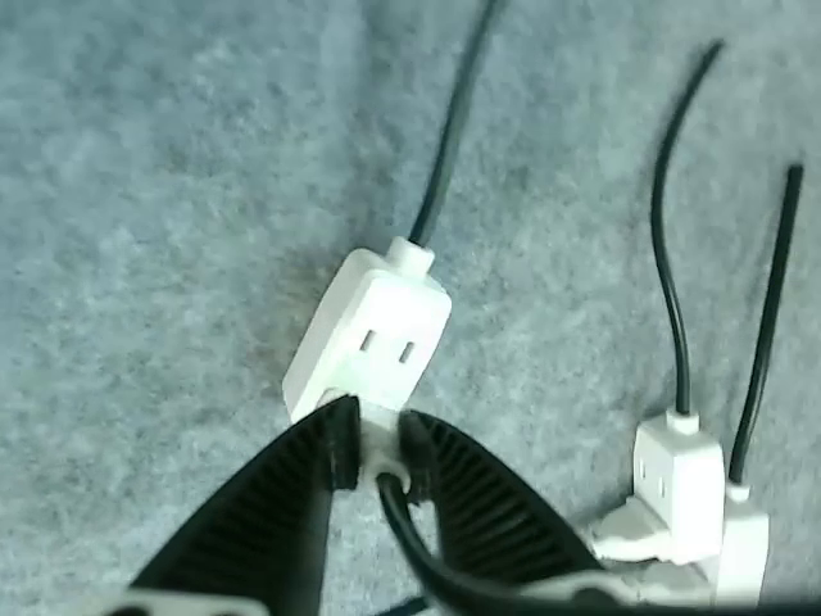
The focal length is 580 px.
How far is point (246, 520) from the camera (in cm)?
8.9
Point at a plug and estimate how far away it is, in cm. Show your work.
Position in the image: (671, 520)
Edge pixels: (655, 557), (663, 415)
Span in the image = √((663 − 655)² + (557 − 415)²) = 142 px
Physical span ≈ 5.1 cm
Distance = focal length × physical span ÷ span in the image = 580 × 5.1 ÷ 142 = 20.8 cm
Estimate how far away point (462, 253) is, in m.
0.156
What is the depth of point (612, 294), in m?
0.175
